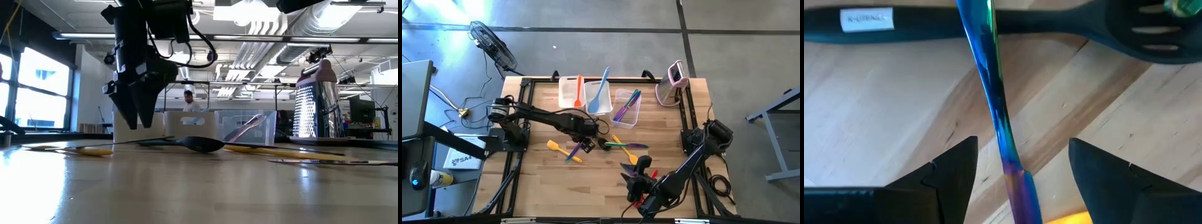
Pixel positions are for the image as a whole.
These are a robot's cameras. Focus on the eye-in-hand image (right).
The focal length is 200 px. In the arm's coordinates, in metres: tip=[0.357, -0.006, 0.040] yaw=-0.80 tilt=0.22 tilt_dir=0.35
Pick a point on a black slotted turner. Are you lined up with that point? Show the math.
Black slotted turner: pixel (1034, 22)
Where the gripper would land: (1015, 136)
Error right in the picture ≈ 0.008 m
Error up in the picture ≈ 0.069 m
Picture right, in the arm's axes = (cos(yaw), sin(yaw)) = (cos(-0.80), sin(-0.80)) = (0.697, -0.717)
Picture up, in the arm's axes = (-sin(yaw), cos(yaw)) = (0.717, 0.697)
Move = error right * picture right + error up * picture up = 0.008 * (0.697, -0.717) + 0.069 * (0.717, 0.697) = (0.055, 0.042) m
Goal = tip + move = (0.357, -0.006) + (0.055, 0.042) = (0.412, 0.036) m
Length of the move = sqrt(0.055^2 + 0.042^2) = 0.069 m
Lined up (within 0.02 m)? 0.069 >= 0.02, so no
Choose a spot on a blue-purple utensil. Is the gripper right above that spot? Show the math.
Blue-purple utensil: pixel (998, 118)
Where the gripper would land: (1015, 136)
Error right in the picture ≈ -0.012 m
Error up in the picture ≈ 0.014 m
Picture right, in the arm's axes = (cos(yaw), sin(yaw)) = (cos(-0.80), sin(-0.80)) = (0.697, -0.717)
Picture up, in the arm's axes = (-sin(yaw), cos(yaw)) = (0.717, 0.697)
Move = error right * picture right + error up * picture up = -0.012 * (0.697, -0.717) + 0.014 * (0.717, 0.697) = (0.002, 0.018) m
Goal = tip + move = (0.357, -0.006) + (0.002, 0.018) = (0.359, 0.012) m
Length of the move = sqrt(0.002^2 + 0.018^2) = 0.018 m
Lined up (within 0.02 m)? 0.018 < 0.02, so yes
